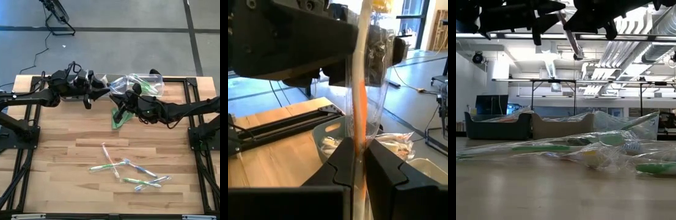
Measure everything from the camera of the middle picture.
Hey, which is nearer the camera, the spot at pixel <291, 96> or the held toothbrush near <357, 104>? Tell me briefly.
The held toothbrush near <357, 104>.
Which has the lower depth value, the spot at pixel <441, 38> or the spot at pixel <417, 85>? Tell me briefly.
The spot at pixel <417, 85>, it seems.
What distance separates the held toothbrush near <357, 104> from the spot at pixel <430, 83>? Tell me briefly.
Around 3.48m.
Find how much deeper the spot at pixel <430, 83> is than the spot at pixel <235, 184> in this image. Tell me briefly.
by 2.77m
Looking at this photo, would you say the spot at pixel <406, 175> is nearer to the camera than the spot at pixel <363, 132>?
yep
